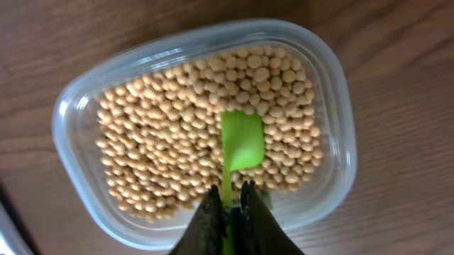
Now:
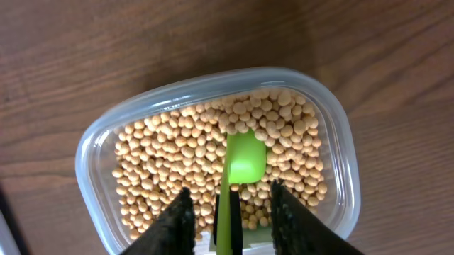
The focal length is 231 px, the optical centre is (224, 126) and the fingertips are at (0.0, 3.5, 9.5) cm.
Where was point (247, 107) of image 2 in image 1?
[238, 65]
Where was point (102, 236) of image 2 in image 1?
[90, 208]
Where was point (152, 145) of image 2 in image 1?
[137, 112]
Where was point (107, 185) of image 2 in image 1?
[91, 155]
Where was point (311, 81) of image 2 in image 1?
[306, 32]
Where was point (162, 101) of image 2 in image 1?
[143, 59]
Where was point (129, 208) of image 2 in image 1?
[116, 179]
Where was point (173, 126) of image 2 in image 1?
[156, 89]
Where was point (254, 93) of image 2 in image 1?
[244, 49]
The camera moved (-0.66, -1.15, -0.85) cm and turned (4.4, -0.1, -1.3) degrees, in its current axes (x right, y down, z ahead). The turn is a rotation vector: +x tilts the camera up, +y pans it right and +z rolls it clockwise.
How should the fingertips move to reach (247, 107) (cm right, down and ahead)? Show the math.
Same point in image 1: (238, 65)
Lens distortion: small
With the camera's turn undone = (238, 65) rotated by (-4.4, 0.1, 1.3) degrees = (239, 84)
Disparity in y = 84 − 107 = -23 px
Pixels from centre = 84 − 126 = -42 px
Depth = (focal length × move down − pixels from centre × move ahead) ÷ disparity = (231 × (-1.15) − (-42) × (-0.85)) ÷ (-23) = (-265.65 − 35.7) ÷ (-23) = -301.35 ÷ (-23) = 13.1 cm
Right of the camera = (x − centre x) × depth ÷ focal length = (247 − 224) × 13.1 ÷ 231 = 1.3 cm
Down from the camera = (y − centre y) × depth ÷ focal length = (107 − 126) × 13.1 ÷ 231 = -1.1 cm
Offset = (right, down, depth) − fingertips = (1.3, -1.1, 13.1) − (0.0, 3.5, 9.5) = (1.3, -4.6, 3.6) cm
Between the fingers? no
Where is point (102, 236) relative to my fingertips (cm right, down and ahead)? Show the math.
Same point in image 1: (90, 208)
Lens distortion: small
With the camera's turn undone = (90, 208) rotated by (-4.4, 0.1, 1.3) degrees = (84, 225)
Disparity in x = 84 − 102 = -18 px
Pixels from centre = 84 − 224 = -140 px
Depth = (focal length × move right − pixels from centre × move ahead) ÷ disparity = (231 × (-0.66) − (-140) × (-0.85)) ÷ (-18) = (-152.46 − 119) ÷ (-18) = -271.46 ÷ (-18) = 15.1 cm
Right of the camera ≈ -8.1 cm
Down from the camera ≈ 7.3 cm
Offset = (right, down, depth) − fingertips = (-8.1, 7.3, 15.1) − (0.0, 3.5, 9.5) = (-8.1, 3.8, 5.6) cm
Between the fingers? no
